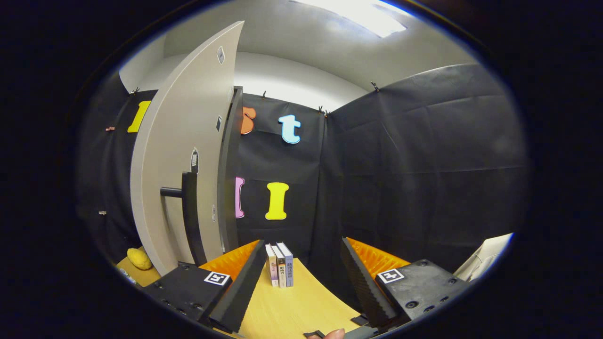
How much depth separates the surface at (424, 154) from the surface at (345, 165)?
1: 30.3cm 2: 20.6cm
1
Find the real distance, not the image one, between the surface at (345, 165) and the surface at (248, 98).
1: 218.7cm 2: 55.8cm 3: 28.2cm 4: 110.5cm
2
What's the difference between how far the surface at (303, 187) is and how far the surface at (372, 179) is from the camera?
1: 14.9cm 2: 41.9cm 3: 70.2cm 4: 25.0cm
4
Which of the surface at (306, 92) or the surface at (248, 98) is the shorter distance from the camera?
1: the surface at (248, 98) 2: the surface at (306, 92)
1
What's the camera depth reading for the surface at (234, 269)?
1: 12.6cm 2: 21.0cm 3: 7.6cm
3
